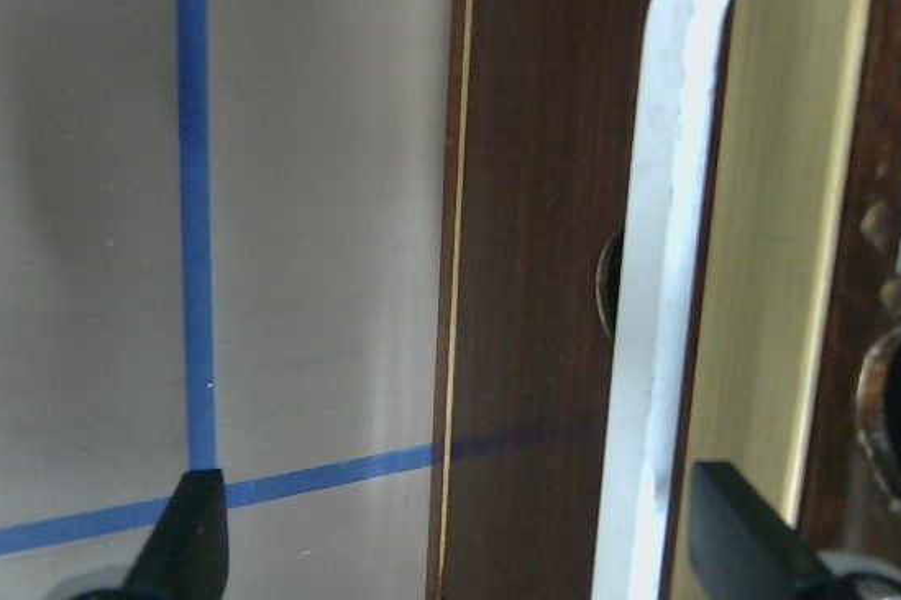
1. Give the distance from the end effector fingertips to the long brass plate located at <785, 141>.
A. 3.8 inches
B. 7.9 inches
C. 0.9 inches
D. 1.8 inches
A
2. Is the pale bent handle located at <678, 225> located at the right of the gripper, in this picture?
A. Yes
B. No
A
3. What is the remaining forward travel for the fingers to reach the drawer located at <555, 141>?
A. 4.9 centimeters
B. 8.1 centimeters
B
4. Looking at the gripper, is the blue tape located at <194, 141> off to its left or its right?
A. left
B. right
A
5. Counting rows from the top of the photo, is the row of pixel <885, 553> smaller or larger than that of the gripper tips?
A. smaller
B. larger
B
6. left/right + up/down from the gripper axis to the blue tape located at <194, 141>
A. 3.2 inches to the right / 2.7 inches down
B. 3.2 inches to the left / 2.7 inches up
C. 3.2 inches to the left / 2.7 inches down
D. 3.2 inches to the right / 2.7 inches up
B
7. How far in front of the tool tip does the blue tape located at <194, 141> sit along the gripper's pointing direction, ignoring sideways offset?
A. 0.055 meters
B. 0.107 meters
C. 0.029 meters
B
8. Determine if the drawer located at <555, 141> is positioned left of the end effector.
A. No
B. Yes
A
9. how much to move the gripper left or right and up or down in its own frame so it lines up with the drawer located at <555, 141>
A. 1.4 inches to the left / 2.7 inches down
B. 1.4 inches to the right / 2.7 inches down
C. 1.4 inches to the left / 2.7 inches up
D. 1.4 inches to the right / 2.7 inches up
D
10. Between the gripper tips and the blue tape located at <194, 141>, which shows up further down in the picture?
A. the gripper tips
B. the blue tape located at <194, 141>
A
